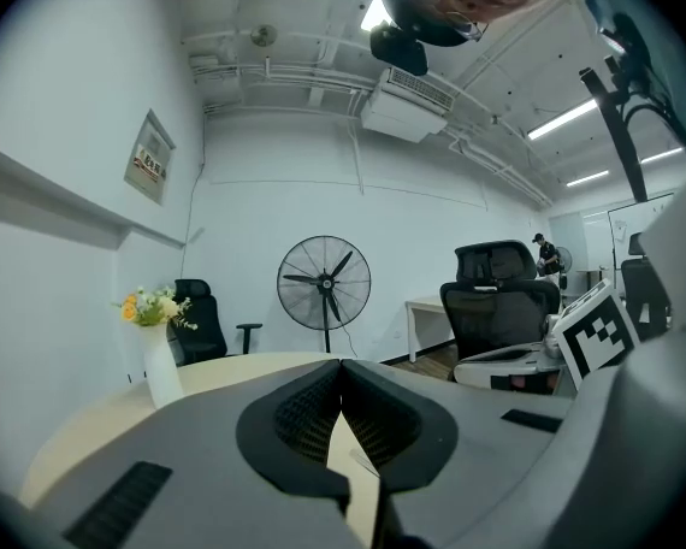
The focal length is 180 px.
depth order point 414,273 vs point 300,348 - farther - point 414,273
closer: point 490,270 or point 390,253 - point 490,270
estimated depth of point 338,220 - 1.9 m
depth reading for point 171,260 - 1.2 m
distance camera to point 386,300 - 2.1 m
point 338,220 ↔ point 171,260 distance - 1.7 m
